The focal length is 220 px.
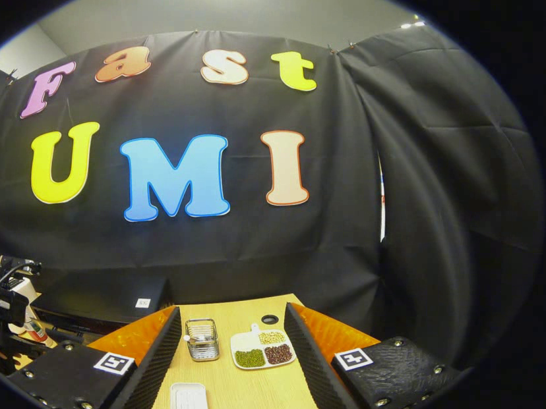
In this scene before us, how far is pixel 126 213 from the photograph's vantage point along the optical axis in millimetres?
542

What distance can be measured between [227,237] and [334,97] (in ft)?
2.575

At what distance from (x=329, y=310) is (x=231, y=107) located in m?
0.938

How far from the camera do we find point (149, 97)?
0.551 m

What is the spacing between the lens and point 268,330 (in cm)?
47.2

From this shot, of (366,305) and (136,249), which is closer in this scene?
(136,249)

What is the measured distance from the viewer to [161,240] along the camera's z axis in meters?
0.585

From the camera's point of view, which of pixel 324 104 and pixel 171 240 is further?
pixel 324 104

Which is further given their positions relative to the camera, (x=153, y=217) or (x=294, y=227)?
(x=294, y=227)

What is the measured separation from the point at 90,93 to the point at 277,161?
0.769 meters

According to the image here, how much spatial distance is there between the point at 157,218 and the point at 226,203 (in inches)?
8.97

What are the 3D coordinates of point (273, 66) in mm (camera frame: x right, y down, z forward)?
(42, -656, 712)

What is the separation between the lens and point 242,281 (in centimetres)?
67.3

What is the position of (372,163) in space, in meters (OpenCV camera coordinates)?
(0.406, -0.188, 0.773)

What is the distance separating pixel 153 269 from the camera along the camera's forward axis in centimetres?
57.2

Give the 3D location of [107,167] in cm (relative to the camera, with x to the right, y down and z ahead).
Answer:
(-51.5, -15.0, 51.1)

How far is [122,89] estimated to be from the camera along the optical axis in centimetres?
50.7

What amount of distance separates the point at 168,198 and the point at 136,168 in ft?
0.512

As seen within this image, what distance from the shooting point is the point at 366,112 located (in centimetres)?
76.9

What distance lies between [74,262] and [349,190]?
3.448 feet

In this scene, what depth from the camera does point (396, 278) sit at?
673 millimetres
